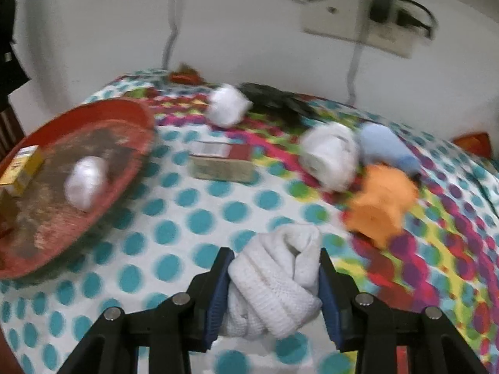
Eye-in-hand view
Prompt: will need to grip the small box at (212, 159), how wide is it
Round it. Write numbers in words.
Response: four centimetres

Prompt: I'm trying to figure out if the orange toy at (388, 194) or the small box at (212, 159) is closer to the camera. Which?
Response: the orange toy

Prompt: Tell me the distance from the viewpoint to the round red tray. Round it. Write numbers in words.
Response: thirty centimetres

